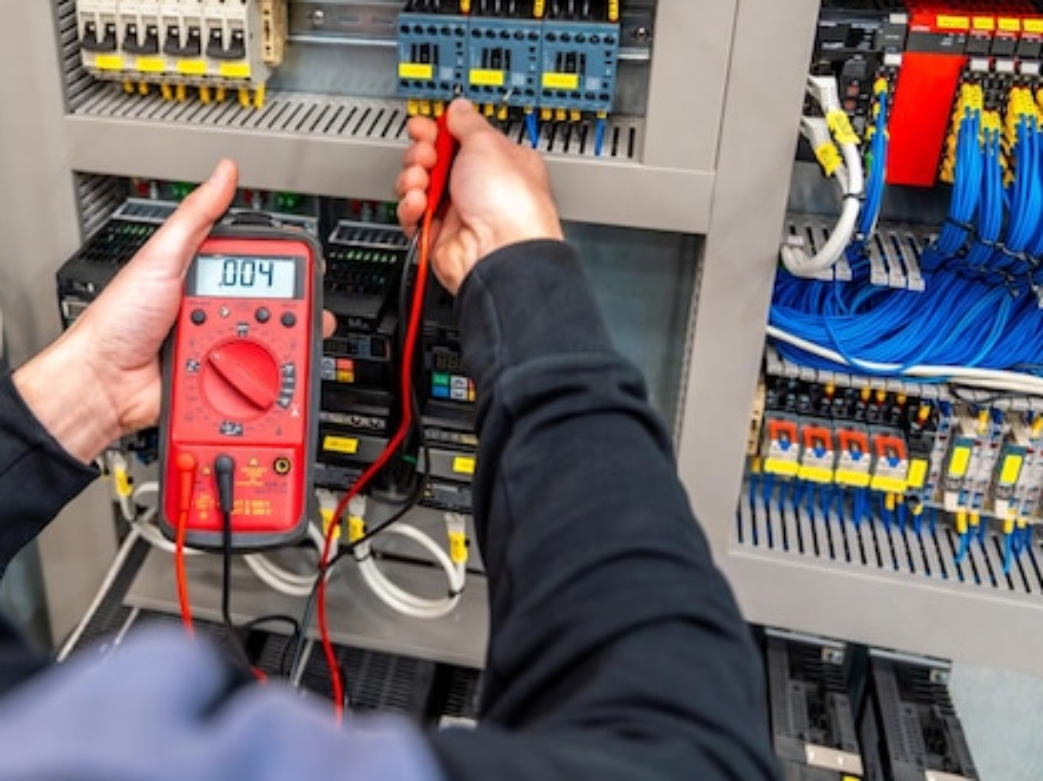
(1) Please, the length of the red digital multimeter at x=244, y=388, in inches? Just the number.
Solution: 6.8
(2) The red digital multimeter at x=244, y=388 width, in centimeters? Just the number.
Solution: 8.3
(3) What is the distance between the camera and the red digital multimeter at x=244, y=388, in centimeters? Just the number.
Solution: 92.5
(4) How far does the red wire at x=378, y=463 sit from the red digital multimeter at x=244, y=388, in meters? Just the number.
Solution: 0.122
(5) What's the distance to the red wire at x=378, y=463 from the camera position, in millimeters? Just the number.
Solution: 1007
